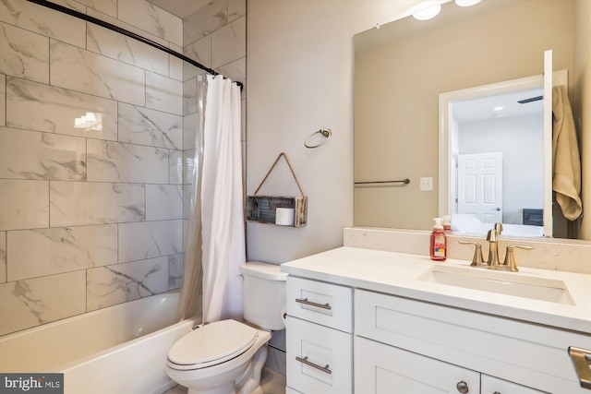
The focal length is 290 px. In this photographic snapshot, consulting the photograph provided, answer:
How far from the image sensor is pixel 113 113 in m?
2.04

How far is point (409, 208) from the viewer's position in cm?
141

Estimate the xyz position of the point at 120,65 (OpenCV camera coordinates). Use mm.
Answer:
(-1271, -952, 2080)

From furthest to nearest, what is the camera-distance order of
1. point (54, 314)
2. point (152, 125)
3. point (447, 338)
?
point (152, 125) → point (54, 314) → point (447, 338)

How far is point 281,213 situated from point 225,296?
649mm

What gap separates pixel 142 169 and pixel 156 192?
0.68ft

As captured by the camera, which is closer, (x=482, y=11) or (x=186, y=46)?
(x=482, y=11)

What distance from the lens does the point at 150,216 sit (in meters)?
2.26

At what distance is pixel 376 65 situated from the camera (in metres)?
1.50

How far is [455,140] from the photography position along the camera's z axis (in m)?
1.28

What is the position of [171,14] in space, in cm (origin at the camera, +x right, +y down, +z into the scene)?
(-105, -154, 242)

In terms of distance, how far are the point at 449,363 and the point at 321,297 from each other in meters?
0.42

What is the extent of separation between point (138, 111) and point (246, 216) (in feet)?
3.87

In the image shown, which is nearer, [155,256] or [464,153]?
[464,153]

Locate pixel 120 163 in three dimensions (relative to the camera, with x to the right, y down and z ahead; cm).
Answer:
(-127, -24, 208)

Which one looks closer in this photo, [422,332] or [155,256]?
[422,332]

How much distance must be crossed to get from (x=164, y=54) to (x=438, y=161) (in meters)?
2.24

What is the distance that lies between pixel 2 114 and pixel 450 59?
7.74ft

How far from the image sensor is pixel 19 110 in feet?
5.42

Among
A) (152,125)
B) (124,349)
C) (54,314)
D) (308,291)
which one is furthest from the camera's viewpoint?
(152,125)

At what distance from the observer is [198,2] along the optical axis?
226cm

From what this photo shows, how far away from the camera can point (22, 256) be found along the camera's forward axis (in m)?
1.66

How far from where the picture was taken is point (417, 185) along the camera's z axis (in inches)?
55.0
